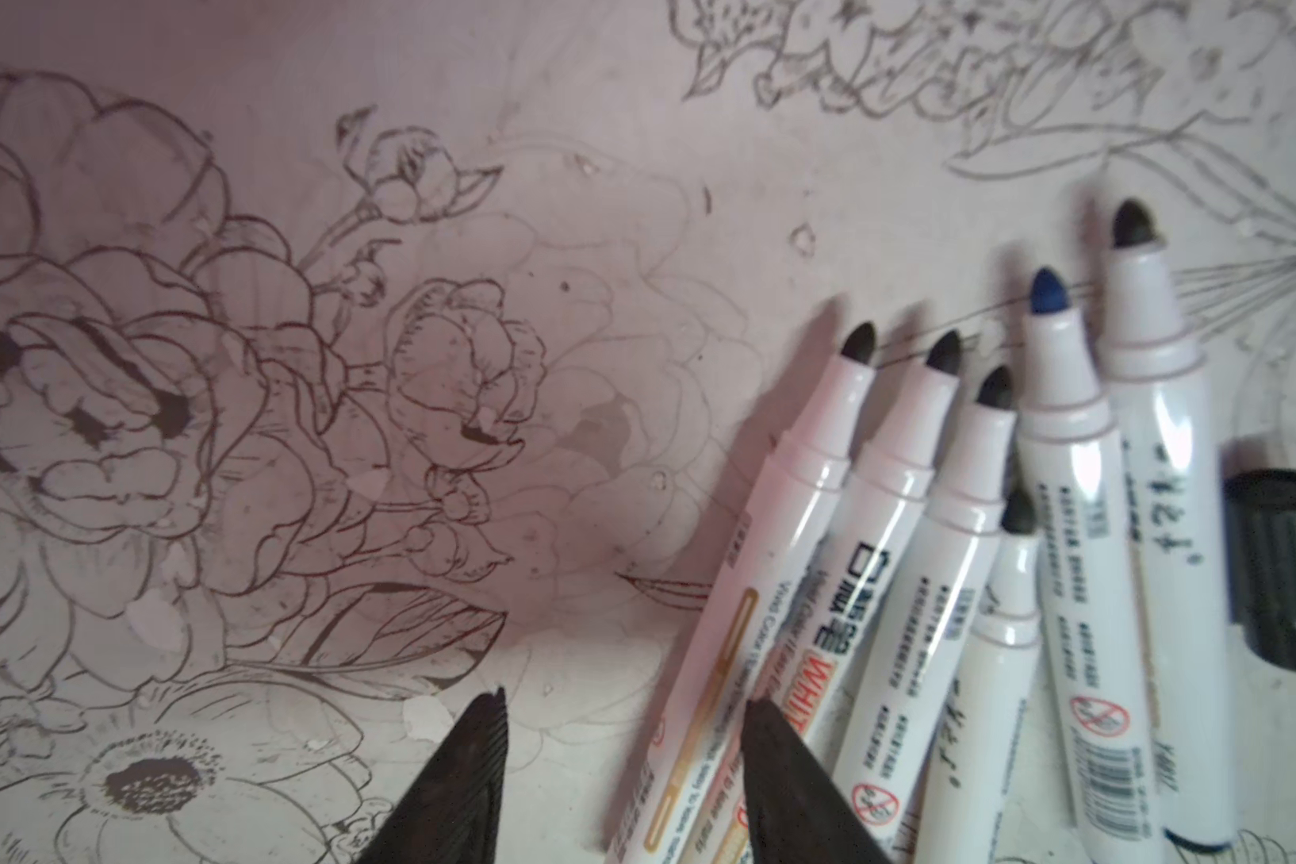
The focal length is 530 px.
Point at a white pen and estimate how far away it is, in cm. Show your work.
Pixel: (798, 485)
Edge pixels: (707, 603), (777, 633)
Size in the image = √((777 − 707)² + (633 − 603)²) = 76 px
Real size ≈ 1.4 cm
Depth = focal length × real size ÷ size in the image = 530 × 1.4 ÷ 76 = 9.8 cm
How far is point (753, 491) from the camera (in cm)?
9.8
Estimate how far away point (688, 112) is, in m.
0.081
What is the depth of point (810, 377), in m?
0.094
